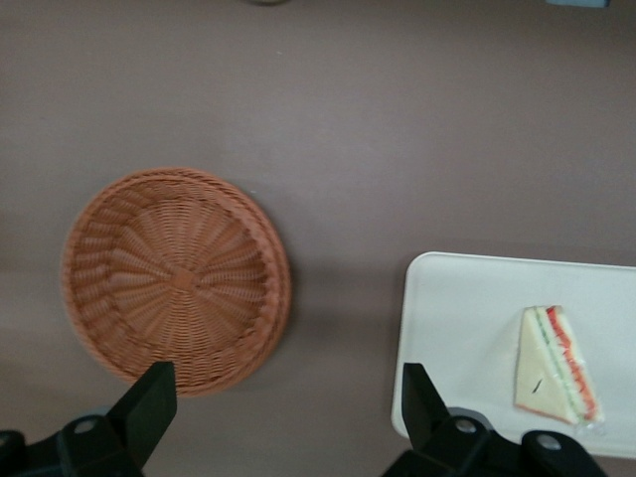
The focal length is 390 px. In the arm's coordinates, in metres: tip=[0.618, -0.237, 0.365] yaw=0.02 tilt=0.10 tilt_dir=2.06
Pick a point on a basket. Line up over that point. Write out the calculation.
Basket: at (175, 268)
Spot straight below the gripper: (322, 261)
Gap right in the picture ~ -0.199 m
Gap up in the picture ~ -0.006 m
Picture right, in the arm's axes = (cos(yaw), sin(yaw)) = (cos(0.02), sin(0.02)) = (1.000, 0.020)
Picture up, in the arm's axes = (-sin(yaw), cos(yaw)) = (-0.020, 1.000)
Move = gap right * picture right + gap up * picture up = -0.199 * (1.000, 0.020) + (-0.006) * (-0.020, 1.000) = (-0.199, -0.010) m
Goal = tip + move = (0.618, -0.237) + (-0.199, -0.010) = (0.419, -0.247) m
Length of the move = sqrt((-0.199)**2 + (-0.010)**2) = 0.199 m
Already lined up (within 0.02 m)? 0.199 >= 0.02, so no
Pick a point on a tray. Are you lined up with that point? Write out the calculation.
Tray: at (464, 300)
Spot straight below the gripper: (322, 261)
Gap right in the picture ~ 0.192 m
Gap up in the picture ~ -0.055 m
Picture right, in the arm's axes = (cos(yaw), sin(yaw)) = (cos(0.02), sin(0.02)) = (1.000, 0.020)
Picture up, in the arm's axes = (-sin(yaw), cos(yaw)) = (-0.020, 1.000)
Move = gap right * picture right + gap up * picture up = 0.192 * (1.000, 0.020) + (-0.055) * (-0.020, 1.000) = (0.193, -0.051) m
Goal = tip + move = (0.618, -0.237) + (0.193, -0.051) = (0.811, -0.288) m
Length of the move = sqrt(0.193**2 + (-0.051)**2) = 0.200 m
Lined up (within 0.02 m)? 0.200 >= 0.02, so no
